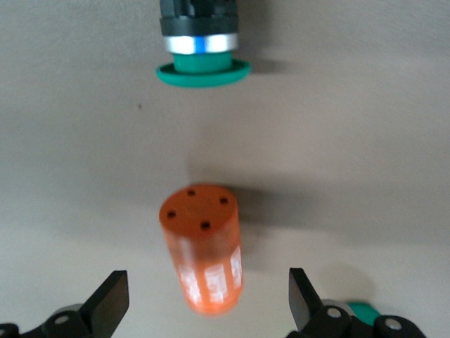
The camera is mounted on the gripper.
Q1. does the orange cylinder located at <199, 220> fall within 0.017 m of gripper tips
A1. no

